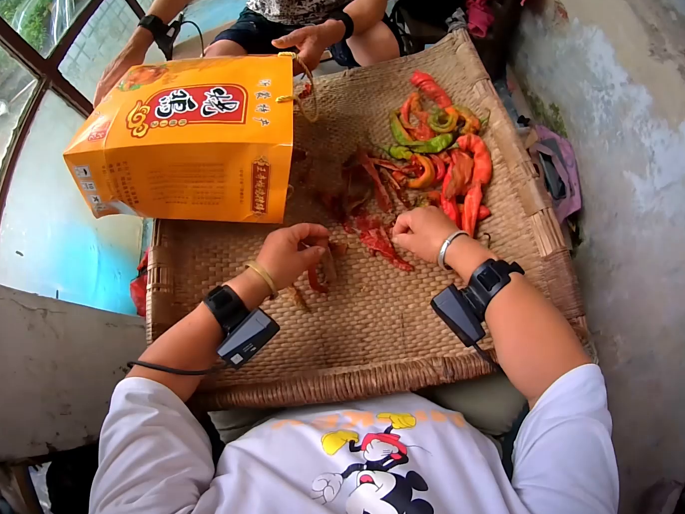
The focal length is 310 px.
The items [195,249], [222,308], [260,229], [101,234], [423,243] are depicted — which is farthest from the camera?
[101,234]

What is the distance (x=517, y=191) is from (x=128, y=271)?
103.0cm

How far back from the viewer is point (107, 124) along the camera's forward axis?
27.3cm

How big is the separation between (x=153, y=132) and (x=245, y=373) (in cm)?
35.5

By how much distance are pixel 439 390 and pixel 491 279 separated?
17.7cm

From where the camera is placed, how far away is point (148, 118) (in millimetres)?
288

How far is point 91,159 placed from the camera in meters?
0.266

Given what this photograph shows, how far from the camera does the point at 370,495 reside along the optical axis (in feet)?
0.592

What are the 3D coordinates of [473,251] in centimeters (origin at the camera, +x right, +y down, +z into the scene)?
(14.5, -0.6, 31.7)

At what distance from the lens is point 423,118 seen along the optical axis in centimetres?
51.1

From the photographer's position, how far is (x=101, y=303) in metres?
0.655

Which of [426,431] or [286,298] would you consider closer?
[426,431]

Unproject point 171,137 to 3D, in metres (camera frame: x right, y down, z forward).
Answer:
(-0.187, -0.136, 0.287)

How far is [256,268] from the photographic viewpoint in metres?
0.352

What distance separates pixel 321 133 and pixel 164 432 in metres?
0.525

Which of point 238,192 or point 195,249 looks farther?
point 195,249

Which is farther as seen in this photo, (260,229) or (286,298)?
(260,229)

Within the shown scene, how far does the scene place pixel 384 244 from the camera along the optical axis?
0.453 metres

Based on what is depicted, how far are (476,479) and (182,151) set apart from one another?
17.33 inches

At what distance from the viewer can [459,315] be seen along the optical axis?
0.310 m

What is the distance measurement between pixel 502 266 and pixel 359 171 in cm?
28.4

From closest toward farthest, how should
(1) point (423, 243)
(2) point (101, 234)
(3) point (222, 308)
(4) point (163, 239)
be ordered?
(3) point (222, 308) < (1) point (423, 243) < (4) point (163, 239) < (2) point (101, 234)

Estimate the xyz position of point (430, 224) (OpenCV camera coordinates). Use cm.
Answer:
(10.4, -3.8, 35.2)
